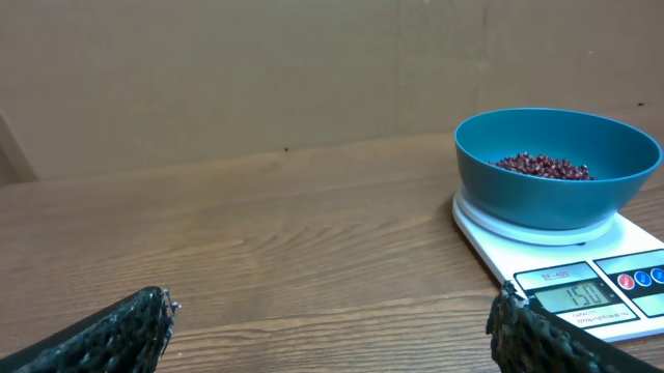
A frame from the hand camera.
In this picture, how far from the camera is the point at (423, 226) in cm?
38.5
In this picture, how far from the camera is the point at (279, 22) in cm?
51.7
In this picture, how far from the camera is the point at (323, 321) in cm?
28.8
